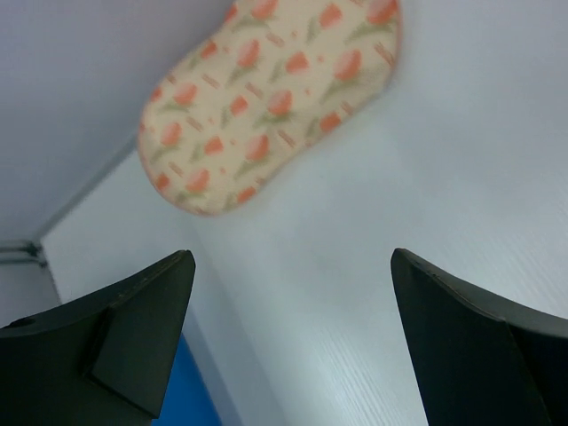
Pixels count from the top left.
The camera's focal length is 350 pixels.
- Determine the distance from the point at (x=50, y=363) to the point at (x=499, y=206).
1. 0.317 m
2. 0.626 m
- 1.
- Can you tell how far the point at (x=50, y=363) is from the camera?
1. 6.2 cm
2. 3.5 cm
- 1.
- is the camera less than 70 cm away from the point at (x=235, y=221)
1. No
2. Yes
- 2.
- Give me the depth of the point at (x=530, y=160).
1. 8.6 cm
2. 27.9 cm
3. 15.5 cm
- 2.
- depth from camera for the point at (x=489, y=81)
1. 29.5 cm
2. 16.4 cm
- 1.
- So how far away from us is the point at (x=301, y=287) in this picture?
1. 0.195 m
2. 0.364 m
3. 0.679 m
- 2.
